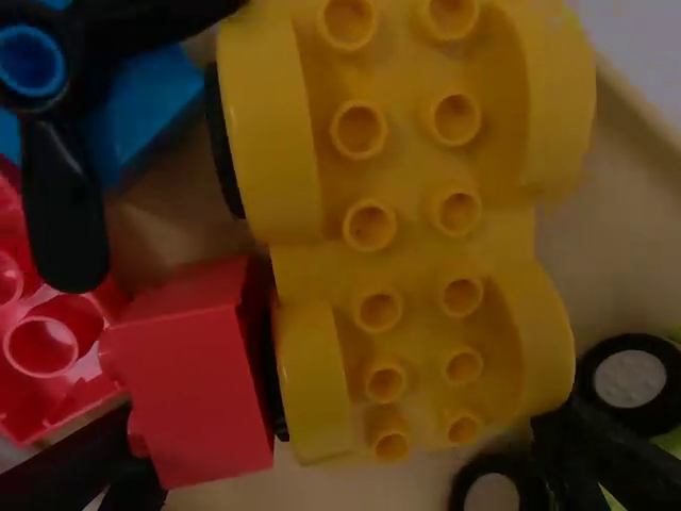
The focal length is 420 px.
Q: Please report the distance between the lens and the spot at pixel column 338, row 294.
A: 0.072 meters
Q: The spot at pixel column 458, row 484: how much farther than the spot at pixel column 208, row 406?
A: 0.047 meters
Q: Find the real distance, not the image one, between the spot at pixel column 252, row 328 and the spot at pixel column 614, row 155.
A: 0.094 meters
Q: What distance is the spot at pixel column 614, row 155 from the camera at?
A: 0.101 meters
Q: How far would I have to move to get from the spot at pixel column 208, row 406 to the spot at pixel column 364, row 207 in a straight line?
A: 0.042 meters
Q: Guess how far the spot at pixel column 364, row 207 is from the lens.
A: 0.065 meters
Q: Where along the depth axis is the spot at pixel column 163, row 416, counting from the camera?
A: 0.069 meters
